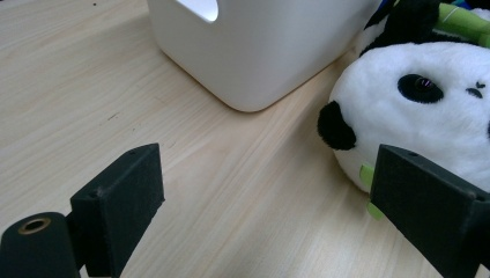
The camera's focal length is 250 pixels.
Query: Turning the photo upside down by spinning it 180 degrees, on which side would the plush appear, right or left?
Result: left
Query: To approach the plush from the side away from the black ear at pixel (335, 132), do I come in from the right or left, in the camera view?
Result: right
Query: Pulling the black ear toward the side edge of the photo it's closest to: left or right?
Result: right
